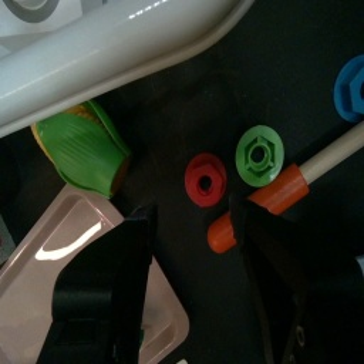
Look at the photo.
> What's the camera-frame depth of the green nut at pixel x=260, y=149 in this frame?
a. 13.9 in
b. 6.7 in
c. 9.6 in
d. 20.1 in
b
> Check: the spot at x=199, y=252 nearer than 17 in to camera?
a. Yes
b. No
a
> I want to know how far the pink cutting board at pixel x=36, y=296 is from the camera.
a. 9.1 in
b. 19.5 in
a
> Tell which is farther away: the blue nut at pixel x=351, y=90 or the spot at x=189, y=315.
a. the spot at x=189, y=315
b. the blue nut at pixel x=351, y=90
a
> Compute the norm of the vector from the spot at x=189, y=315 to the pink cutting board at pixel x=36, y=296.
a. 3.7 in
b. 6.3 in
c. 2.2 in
b
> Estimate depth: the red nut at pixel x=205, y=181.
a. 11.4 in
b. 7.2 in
b
